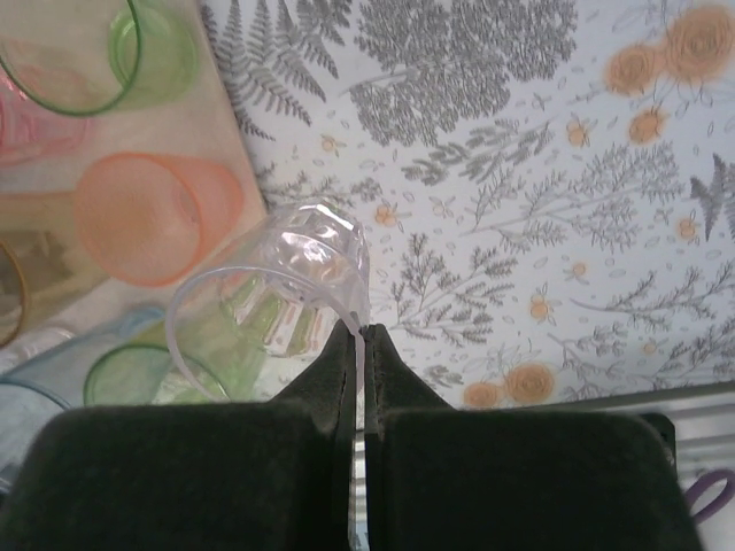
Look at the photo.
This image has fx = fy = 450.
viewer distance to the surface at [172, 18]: 28.5 cm
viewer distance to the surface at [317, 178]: 33.7 cm
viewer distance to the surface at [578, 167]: 31.9 cm
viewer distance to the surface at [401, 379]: 9.4 cm
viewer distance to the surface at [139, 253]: 25.9 cm
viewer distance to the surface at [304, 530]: 4.2 cm
